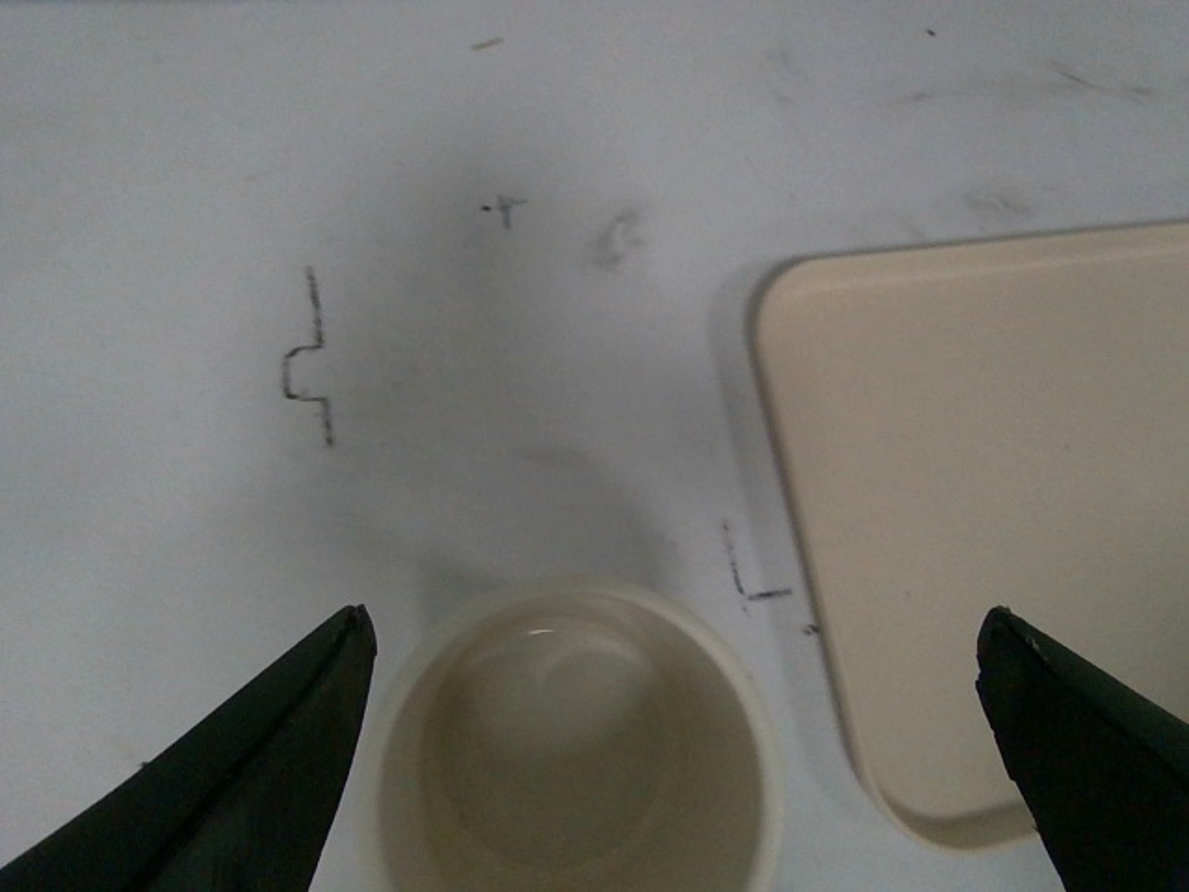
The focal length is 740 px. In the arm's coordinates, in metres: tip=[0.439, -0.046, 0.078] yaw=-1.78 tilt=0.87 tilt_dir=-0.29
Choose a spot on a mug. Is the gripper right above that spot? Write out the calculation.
Mug: pixel (578, 746)
Spot straight below the gripper: (561, 674)
Offset right in the image: about 0.007 m
Offset up in the image: about -0.022 m
Image right, in the arm's axes = (cos(yaw), sin(yaw)) = (cos(-1.78), sin(-1.78)) = (-0.208, -0.978)
Image up, in the arm's axes = (-sin(yaw), cos(yaw)) = (0.978, -0.208)
Move = offset right * image right + offset up * image up = 0.007 * (-0.208, -0.978) + (-0.022) * (0.978, -0.208) = (-0.023, -0.002) m
Target = tip + move = (0.439, -0.046) + (-0.023, -0.002) = (0.416, -0.048) m
Length of the move = sqrt((-0.023)^2 + (-0.002)^2) = 0.023 m
Lined up (within 0.02 m)? 0.023 >= 0.02, so no
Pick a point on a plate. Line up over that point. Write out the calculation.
Plate: pixel (1004, 523)
Spot straight below the gripper: (561, 674)
Offset right in the image: about 0.165 m
Offset up in the image: about 0.060 m
Image right, in the arm's axes = (cos(yaw), sin(yaw)) = (cos(-1.78), sin(-1.78)) = (-0.208, -0.978)
Image up, in the arm's axes = (-sin(yaw), cos(yaw)) = (0.978, -0.208)
Move = offset right * image right + offset up * image up = 0.165 * (-0.208, -0.978) + 0.060 * (0.978, -0.208) = (0.024, -0.174) m
Target = tip + move = (0.439, -0.046) + (0.024, -0.174) = (0.463, -0.220) m
Length of the move = sqrt(0.024^2 + (-0.174)^2) = 0.176 m
Lined up already (within 0.02 m)? 0.176 >= 0.02, so no
